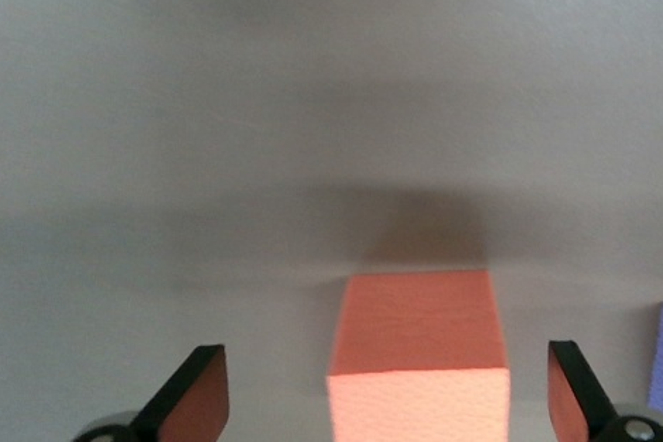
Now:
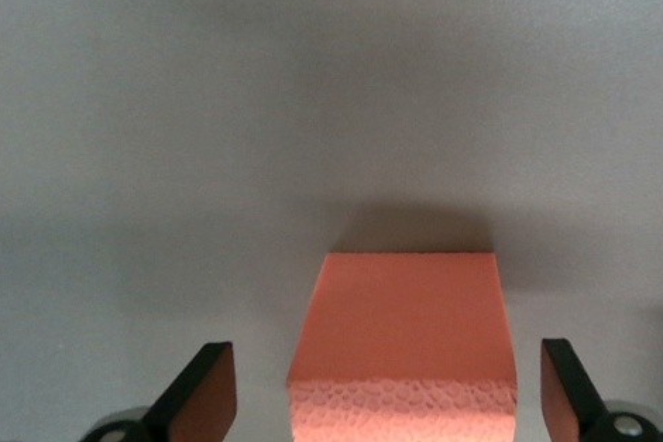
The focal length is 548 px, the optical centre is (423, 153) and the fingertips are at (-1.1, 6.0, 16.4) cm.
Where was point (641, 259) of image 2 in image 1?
[610, 269]
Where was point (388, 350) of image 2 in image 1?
[406, 349]
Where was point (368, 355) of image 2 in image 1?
[390, 353]
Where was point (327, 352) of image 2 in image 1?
[358, 350]
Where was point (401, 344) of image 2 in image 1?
[416, 344]
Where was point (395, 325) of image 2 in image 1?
[410, 329]
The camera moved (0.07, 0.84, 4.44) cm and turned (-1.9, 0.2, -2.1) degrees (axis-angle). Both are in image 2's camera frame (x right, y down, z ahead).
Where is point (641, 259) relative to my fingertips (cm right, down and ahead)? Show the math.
Match in image 1: (610, 269)
Lens distortion: small
With the camera's turn undone = (610, 269) rotated by (1.9, -0.2, 2.1) degrees = (603, 257)
Parallax in x = 603 - 641 = -38 px
Pixels from centre = 603 - 423 = 180 px
Depth = (focal length · move right - pixels from centre · move ahead) / parallax = (548 · 0.07 - 180 · 4.44) / (-38) = (38.36 - 799.2) / (-38) = -760.84 / (-38) = 20.0 cm
Right of the camera = (x - centre x) · depth / focal length = (641 - 423) · 20.0 / 548 = 8.0 cm
Down from the camera = (y - centre y) · depth / focal length = (259 - 153) · 20.0 / 548 = 3.9 cm
From the fingertips = (right, down, depth) - fingertips = (8.0, 3.9, 20.0) - (-1.1, 6.0, 16.4) = (9.1, -2.1, 3.6) cm
Would the fingertips close on that exact spot? no
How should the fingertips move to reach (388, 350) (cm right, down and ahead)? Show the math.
Match in image 1: (406, 349)
Lens distortion: small
With the camera's turn undone = (406, 349) rotated by (1.9, -0.2, 2.1) degrees = (398, 328)
Parallax in y = 328 - 350 = -22 px
Pixels from centre = 328 - 153 = 175 px
Depth = (focal length · move down - pixels from centre · move ahead) / parallax = (548 · 0.84 - 175 · 4.44) / (-22) = (460.32 - 777) / (-22) = -316.68 / (-22) = 14.4 cm
Right of the camera = (x - centre x) · depth / focal length = (388 - 423) · 14.4 / 548 = -0.9 cm
Down from the camera = (y - centre y) · depth / focal length = (350 - 153) · 14.4 / 548 = 5.2 cm
From the fingertips = (right, down, depth) - fingertips = (-0.9, 5.2, 14.4) - (-1.1, 6.0, 16.4) = (0.2, -0.8, -2.0) cm
Would the fingertips close on that exact spot? yes
